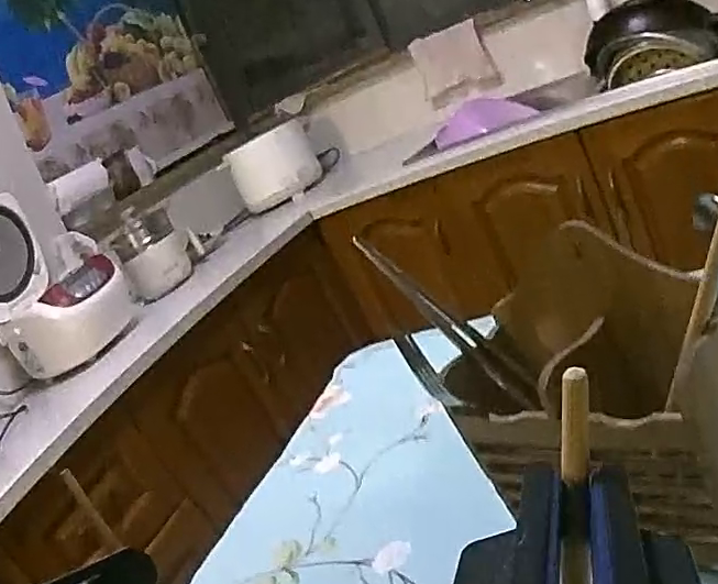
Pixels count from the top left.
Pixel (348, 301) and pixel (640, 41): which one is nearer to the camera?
pixel (640, 41)
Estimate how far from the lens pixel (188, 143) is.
2.15 metres
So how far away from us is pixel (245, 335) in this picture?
1.44 metres
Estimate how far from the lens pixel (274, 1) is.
2.10 metres
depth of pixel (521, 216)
1.34 metres
